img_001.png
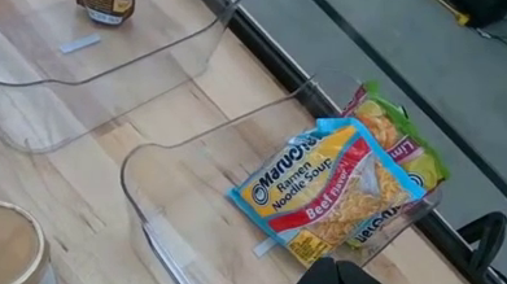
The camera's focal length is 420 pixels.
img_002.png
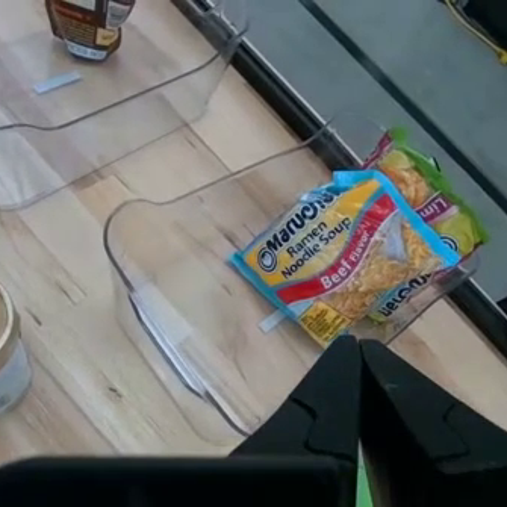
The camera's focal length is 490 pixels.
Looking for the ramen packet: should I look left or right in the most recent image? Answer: Right.
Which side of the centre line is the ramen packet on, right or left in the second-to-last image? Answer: Right.
